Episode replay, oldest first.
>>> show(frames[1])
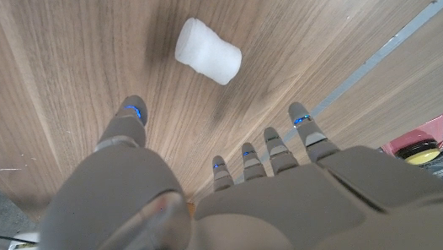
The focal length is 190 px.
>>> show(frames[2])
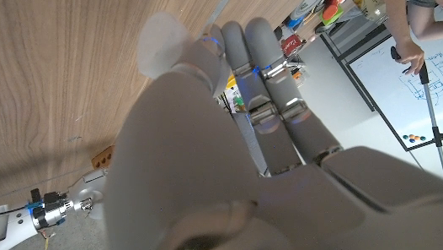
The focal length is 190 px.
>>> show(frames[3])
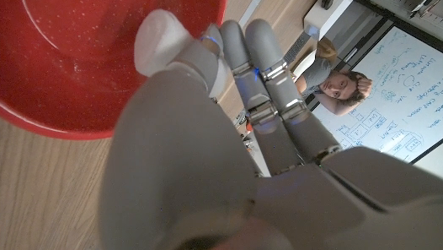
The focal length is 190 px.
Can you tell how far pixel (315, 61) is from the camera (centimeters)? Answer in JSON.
{"result_cm": 122.3}
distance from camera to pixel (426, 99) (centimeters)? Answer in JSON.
{"result_cm": 154.1}
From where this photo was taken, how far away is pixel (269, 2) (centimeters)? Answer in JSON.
{"result_cm": 30.2}
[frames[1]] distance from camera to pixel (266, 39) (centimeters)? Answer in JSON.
{"result_cm": 18.9}
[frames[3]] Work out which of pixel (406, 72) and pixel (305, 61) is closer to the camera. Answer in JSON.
{"result": "pixel (305, 61)"}
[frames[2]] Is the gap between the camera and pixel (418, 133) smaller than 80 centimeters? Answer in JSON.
{"result": false}
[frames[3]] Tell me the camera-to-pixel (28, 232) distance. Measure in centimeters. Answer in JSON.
{"result_cm": 23.2}
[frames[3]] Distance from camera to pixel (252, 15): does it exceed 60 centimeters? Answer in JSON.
{"result": false}
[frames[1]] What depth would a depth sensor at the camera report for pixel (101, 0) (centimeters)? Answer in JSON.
{"result_cm": 13.4}
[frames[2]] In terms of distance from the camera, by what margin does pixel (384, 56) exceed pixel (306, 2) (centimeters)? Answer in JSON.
{"result_cm": 94.5}
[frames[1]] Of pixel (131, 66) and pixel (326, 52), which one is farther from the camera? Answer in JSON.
{"result": "pixel (326, 52)"}
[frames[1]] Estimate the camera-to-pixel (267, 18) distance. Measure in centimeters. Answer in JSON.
{"result_cm": 17.3}
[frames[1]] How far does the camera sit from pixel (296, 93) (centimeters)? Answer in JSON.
{"result_cm": 25.8}
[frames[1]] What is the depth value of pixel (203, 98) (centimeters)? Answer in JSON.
{"result_cm": 23.1}
